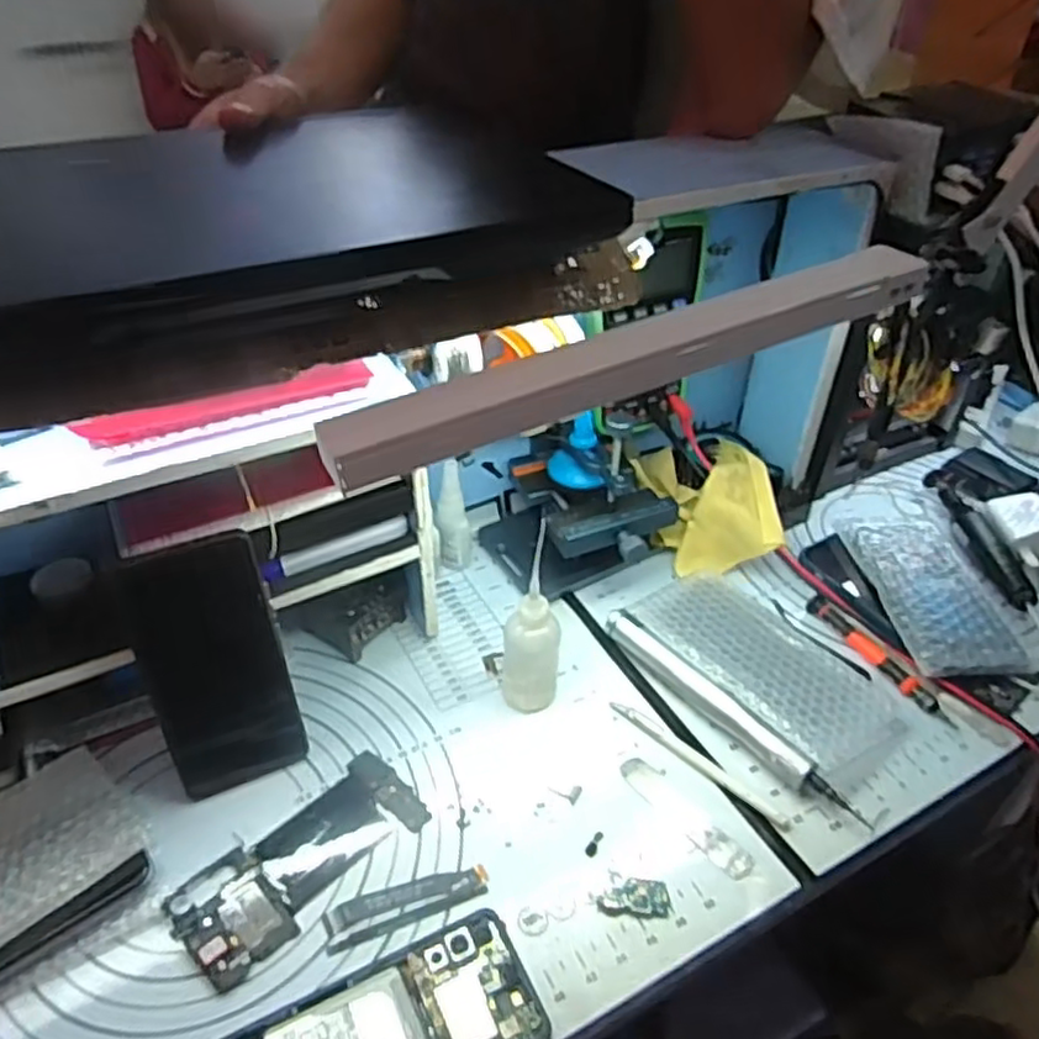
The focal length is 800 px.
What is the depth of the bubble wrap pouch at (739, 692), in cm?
56.1
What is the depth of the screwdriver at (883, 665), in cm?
58.4
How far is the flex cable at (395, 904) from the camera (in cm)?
44.9
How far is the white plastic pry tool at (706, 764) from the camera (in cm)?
52.3
